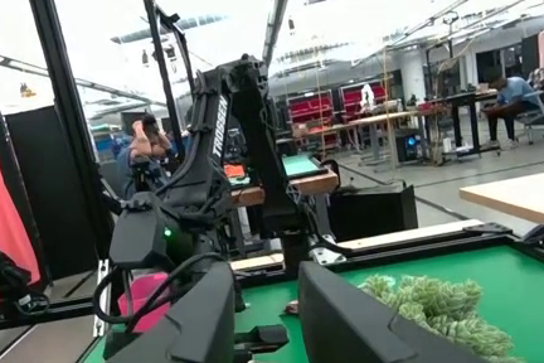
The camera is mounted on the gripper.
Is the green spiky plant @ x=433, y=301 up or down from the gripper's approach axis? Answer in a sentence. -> In the tool frame, the vertical direction toward the green spiky plant @ x=433, y=301 is down.
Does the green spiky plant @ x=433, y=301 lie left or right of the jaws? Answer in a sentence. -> In the photo, the green spiky plant @ x=433, y=301 is found to the right of the gripper.
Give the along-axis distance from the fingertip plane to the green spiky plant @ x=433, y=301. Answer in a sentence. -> In the pointing direction, the distance still to close between the jaws and the green spiky plant @ x=433, y=301 is 176 mm.
